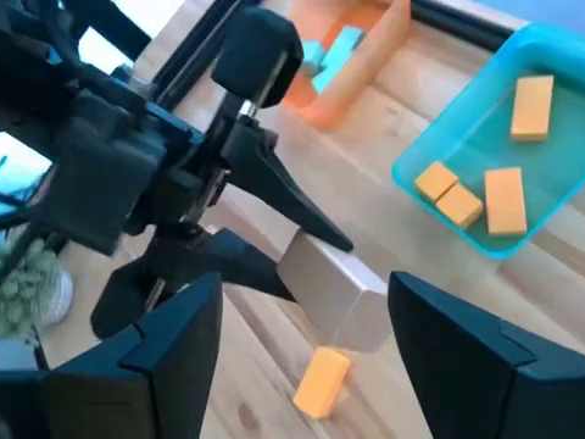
Q: Rotating the picture 90 degrees counterclockwise, which would sit farther right, the plain wood block at (534, 85) or the orange block at (328, 367)?
A: the orange block
Q: If this photo were flipped horizontally, which side of the plain wood block at (534, 85) would the orange block at (328, 367) appear on, left or right?
A: right
Q: Suppose a calibration error shifted a marker from the orange block at (328, 367) to the plain wood block at (534, 85). In which direction is the shift, right or left?
A: right
